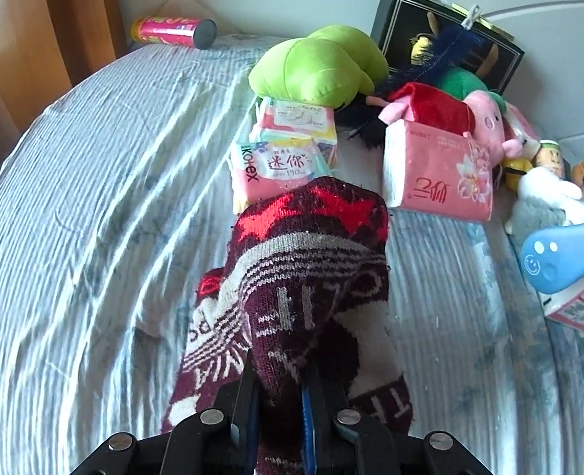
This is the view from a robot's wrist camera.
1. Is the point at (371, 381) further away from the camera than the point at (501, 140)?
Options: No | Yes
No
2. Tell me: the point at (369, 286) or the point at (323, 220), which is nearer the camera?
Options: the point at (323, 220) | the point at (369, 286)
the point at (323, 220)
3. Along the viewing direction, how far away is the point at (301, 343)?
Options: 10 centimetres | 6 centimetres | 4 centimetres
10 centimetres
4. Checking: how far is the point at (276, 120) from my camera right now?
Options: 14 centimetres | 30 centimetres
30 centimetres
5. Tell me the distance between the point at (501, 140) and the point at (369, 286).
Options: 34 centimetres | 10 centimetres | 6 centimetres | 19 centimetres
34 centimetres
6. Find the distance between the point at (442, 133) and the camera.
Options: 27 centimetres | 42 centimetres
27 centimetres
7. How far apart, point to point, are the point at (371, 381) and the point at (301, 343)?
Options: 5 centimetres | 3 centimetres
5 centimetres
